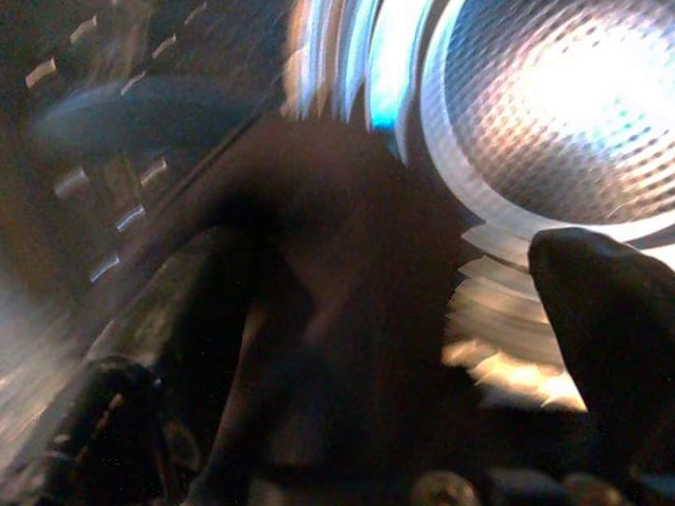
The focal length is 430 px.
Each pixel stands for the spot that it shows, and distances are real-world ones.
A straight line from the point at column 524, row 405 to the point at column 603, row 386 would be 2.8 cm long.
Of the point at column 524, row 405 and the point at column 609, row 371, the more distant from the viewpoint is the point at column 524, row 405.
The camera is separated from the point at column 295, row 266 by 9.8 cm.
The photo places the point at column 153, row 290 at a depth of 6.2 cm.
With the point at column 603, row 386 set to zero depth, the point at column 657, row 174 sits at 33.1 cm.
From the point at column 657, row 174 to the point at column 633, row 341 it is 43.4 cm.
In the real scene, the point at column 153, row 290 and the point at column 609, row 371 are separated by 8.0 cm, point to point.
